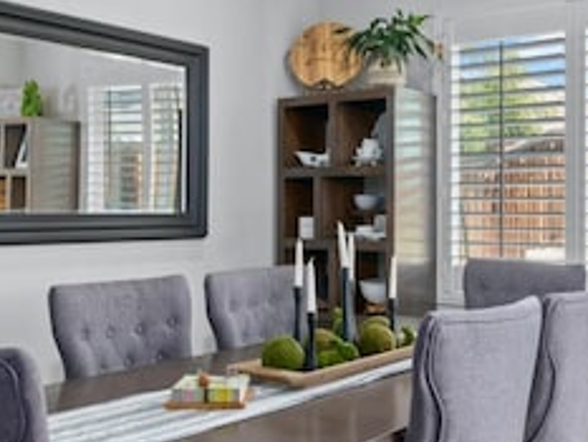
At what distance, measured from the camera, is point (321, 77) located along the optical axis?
4759 mm

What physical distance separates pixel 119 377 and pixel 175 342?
0.55 meters

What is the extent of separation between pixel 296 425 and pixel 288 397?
30 centimetres

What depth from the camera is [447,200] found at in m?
4.54

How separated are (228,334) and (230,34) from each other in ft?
6.11

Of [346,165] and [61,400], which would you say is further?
[346,165]

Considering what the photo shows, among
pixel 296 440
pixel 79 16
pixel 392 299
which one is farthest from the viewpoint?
pixel 79 16

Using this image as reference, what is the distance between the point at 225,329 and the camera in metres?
3.30

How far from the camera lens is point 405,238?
14.4 feet

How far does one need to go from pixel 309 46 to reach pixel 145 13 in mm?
1068

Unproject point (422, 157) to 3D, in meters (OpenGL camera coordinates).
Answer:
(0.68, 0.33, -4.51)

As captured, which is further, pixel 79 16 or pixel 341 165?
pixel 341 165

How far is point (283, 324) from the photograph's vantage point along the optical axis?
3.58m

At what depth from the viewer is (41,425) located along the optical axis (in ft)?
4.44

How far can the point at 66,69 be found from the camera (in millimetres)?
3685

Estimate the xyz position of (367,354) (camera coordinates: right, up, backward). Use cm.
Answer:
(24, -43, -276)

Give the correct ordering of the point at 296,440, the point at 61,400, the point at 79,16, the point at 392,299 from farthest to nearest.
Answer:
the point at 79,16 → the point at 392,299 → the point at 61,400 → the point at 296,440

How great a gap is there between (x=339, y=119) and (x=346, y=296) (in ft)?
6.51

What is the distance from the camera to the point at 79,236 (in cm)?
374

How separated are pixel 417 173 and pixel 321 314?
2.95 ft

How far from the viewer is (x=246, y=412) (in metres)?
2.16

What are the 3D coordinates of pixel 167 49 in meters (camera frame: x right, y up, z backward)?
(-0.59, 0.81, -4.11)
